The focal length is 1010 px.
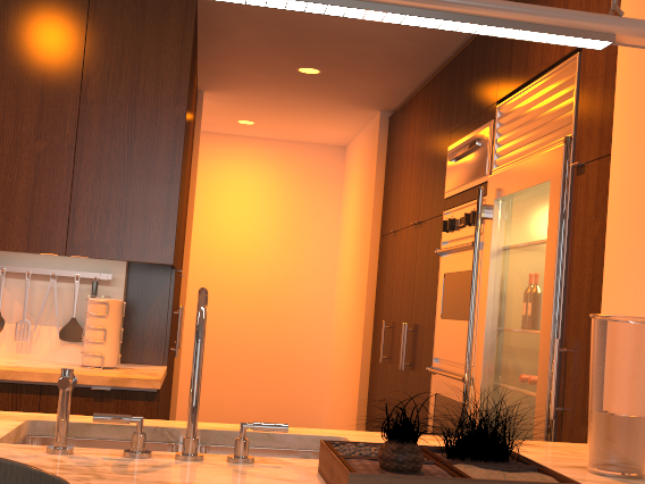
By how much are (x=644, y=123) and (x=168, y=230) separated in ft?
7.52

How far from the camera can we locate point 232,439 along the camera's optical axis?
8.18 ft

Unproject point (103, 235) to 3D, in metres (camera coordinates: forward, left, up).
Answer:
(4.29, 0.92, 0.03)

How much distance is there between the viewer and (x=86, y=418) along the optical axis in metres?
2.53

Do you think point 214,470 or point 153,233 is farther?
point 153,233

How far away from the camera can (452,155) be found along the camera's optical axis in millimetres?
4705

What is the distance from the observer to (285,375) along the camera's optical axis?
26.8 ft

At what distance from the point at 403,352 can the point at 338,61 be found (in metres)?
1.63

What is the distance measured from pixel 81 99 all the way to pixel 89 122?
101 mm

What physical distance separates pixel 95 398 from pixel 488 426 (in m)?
2.39

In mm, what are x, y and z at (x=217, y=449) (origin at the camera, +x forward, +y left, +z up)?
(2482, 257, -509)

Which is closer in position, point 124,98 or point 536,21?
point 536,21

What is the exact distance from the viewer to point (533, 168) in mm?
3542

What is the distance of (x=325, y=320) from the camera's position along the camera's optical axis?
8.24 meters

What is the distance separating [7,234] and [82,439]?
2005mm

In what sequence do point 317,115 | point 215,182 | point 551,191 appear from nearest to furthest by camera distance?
point 551,191 → point 317,115 → point 215,182

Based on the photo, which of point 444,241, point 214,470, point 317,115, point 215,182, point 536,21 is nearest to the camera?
point 214,470

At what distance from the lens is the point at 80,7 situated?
14.2 feet

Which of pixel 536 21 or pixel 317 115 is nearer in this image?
pixel 536 21

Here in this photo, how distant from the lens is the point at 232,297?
8.16 metres

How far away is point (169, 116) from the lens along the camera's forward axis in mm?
4357

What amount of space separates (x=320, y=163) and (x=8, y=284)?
13.5ft

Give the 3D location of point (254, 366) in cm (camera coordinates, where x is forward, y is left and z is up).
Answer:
(815, 54, -100)
